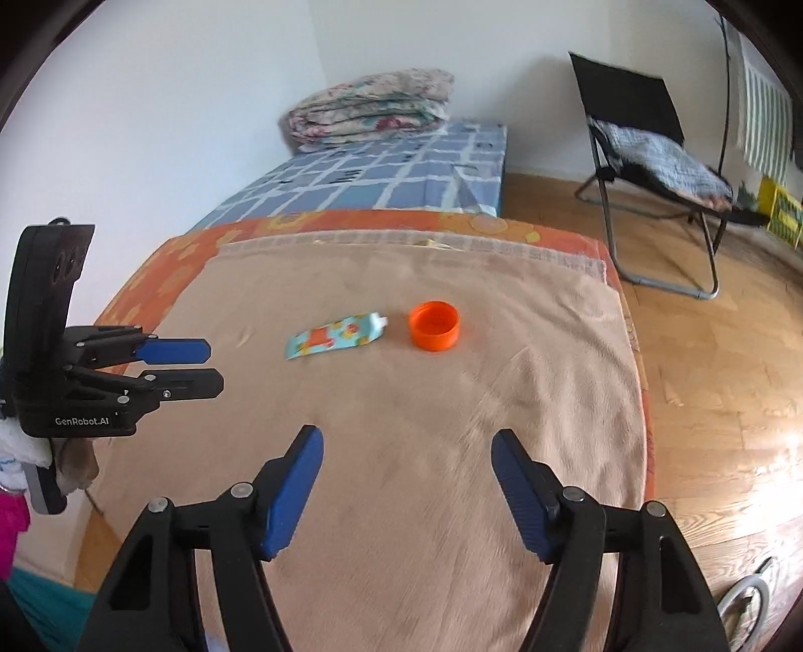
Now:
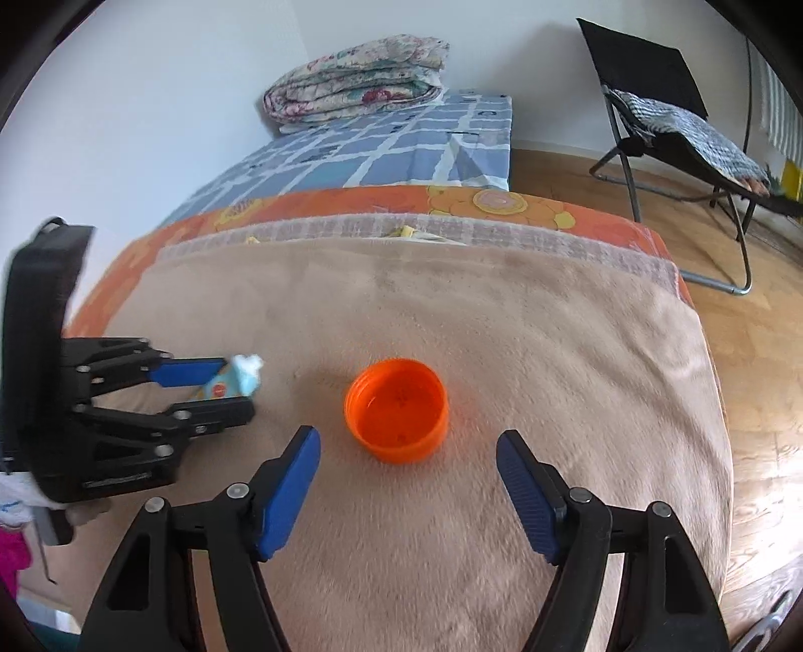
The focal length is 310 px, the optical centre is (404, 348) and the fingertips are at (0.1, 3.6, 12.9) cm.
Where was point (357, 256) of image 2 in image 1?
[401, 256]
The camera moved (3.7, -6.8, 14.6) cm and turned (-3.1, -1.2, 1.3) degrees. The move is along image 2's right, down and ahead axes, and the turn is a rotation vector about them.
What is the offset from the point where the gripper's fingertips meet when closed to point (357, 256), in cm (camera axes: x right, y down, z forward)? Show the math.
Same point in image 1: (401, 256)
Lens distortion: small
With the camera's turn undone = (401, 256) rotated by (3.1, 1.2, -1.3) degrees = (405, 237)
Disparity in x = 405 - 357 = 48 px
Pixels from centre = 405 - 404 = 1 px
Depth = (focal length × move right - pixels from centre × move ahead) / disparity = (310 × 3.7 - 1 × 14.6) / 48 = (1147 - 14.6) / 48 = 1132.4 / 48 = 23.6 cm
Right of the camera ≈ -3.8 cm
Down from the camera ≈ -7.3 cm
From the fingertips = (right, down, depth) - fingertips = (-3.8, -7.3, 23.6) - (0.1, 3.6, 12.9) = (-3.9, -10.9, 10.7) cm
Is that point where the fingertips would close? no
